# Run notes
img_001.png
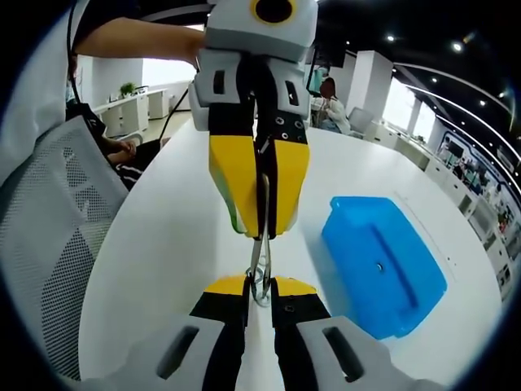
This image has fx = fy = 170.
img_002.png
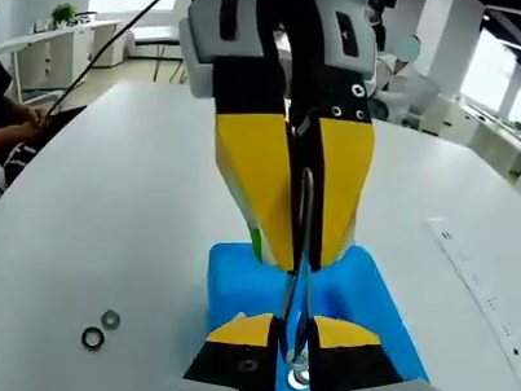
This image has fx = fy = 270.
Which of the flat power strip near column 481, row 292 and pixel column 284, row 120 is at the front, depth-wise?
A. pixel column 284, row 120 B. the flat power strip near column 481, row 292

A

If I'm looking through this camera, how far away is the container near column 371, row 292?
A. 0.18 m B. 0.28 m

A

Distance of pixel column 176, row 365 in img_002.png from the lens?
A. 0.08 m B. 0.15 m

B

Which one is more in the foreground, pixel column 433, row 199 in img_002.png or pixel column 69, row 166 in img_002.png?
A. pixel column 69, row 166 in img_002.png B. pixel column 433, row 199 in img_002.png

A

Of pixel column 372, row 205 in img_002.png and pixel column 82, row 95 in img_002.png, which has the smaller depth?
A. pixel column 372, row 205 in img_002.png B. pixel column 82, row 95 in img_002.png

A

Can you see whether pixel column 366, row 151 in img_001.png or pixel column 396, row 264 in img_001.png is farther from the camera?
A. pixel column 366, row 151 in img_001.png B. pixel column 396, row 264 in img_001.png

A

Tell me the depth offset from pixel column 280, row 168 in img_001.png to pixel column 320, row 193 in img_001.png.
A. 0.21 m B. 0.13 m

A

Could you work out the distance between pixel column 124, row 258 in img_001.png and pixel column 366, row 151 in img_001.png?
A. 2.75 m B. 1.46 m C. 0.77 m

C

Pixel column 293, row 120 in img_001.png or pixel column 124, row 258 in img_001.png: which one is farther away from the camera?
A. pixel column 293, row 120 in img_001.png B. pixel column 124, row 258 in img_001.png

B

